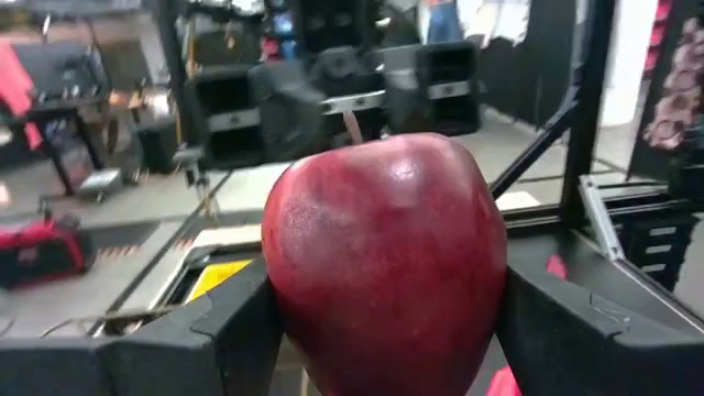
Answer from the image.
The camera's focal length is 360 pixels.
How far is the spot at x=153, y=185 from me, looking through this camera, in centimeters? Roughly 376.3 centimeters.
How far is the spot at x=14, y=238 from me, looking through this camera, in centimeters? Roughly 212.0 centimeters.
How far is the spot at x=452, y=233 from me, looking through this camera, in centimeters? Roughly 7.7 centimeters.
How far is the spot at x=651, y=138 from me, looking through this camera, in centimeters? Roughly 234.6 centimeters.
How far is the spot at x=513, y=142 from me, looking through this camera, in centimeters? Roughly 369.6 centimeters.
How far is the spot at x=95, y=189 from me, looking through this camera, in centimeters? Roughly 348.0 centimeters.
